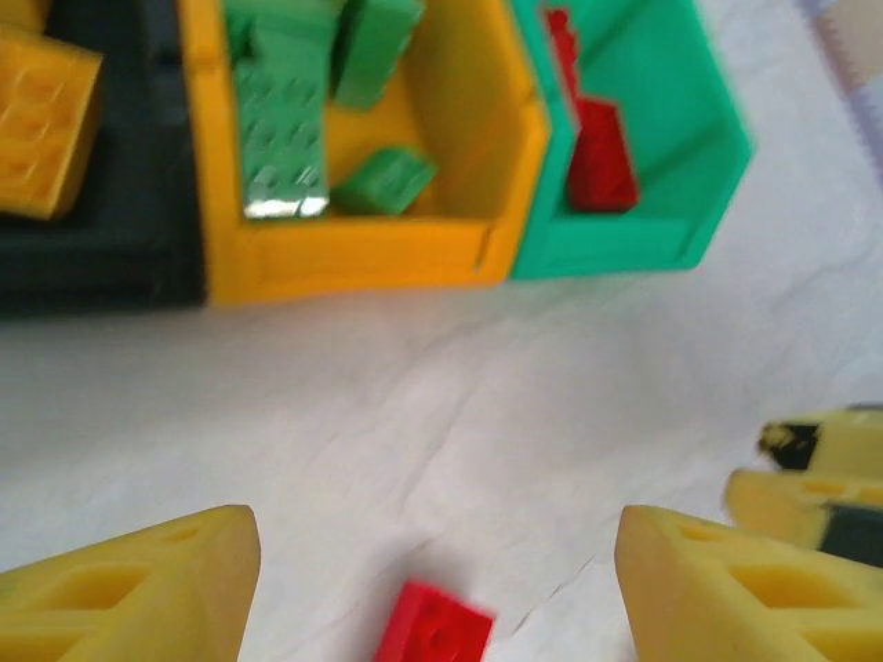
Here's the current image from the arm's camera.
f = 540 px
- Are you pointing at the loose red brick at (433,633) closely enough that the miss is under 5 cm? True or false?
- false
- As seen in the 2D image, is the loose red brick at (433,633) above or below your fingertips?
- below
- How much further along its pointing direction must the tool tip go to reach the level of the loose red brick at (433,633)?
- ~5.6 cm
